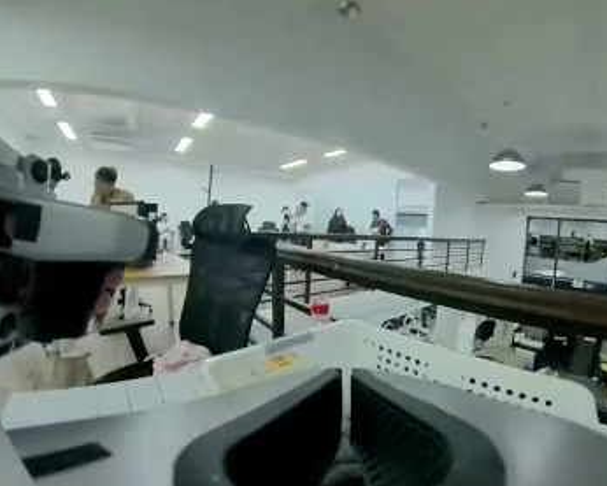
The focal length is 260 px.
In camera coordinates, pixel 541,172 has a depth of four hundred fifteen centimetres.
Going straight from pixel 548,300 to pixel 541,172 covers six hundred twenty-one centimetres.
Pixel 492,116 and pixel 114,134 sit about seven hundred seventy-six centimetres from each other.
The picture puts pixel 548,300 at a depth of thirty-five centimetres.
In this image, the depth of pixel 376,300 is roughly three hundred sixty-four centimetres.
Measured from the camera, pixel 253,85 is two hundred forty-four centimetres away.
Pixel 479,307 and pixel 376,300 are three hundred thirty-two centimetres apart.
